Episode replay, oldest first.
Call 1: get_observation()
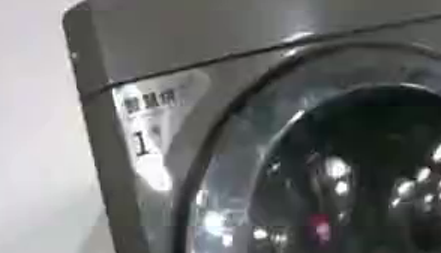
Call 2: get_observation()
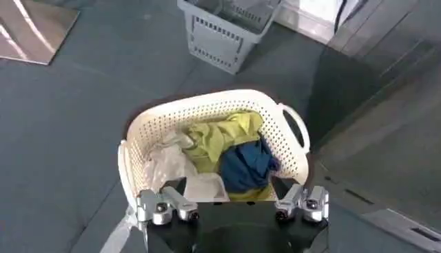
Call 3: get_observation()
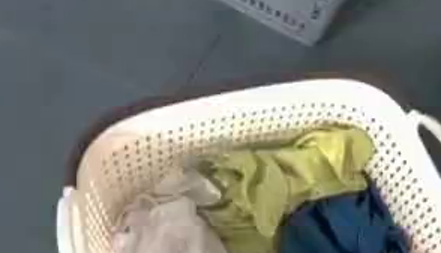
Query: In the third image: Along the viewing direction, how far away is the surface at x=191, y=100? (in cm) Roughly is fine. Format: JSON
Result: {"answer_cm": 51}
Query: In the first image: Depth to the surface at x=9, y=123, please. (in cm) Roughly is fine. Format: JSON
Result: {"answer_cm": 138}
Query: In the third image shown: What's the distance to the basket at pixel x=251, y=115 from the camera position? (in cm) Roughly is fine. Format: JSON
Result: {"answer_cm": 54}
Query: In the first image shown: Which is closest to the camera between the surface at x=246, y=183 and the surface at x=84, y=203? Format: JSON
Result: {"answer": "surface at x=246, y=183"}
